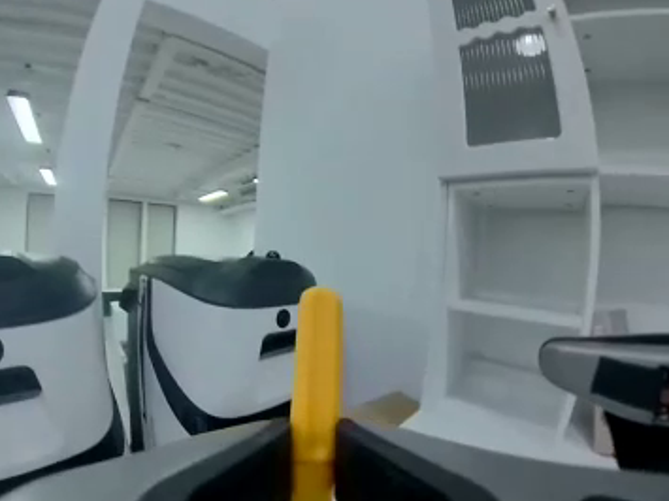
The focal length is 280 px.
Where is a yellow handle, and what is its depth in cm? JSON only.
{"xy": [319, 328], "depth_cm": 11.3}
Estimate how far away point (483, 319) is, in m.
0.706
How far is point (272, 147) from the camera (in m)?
1.492
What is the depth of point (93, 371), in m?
0.529
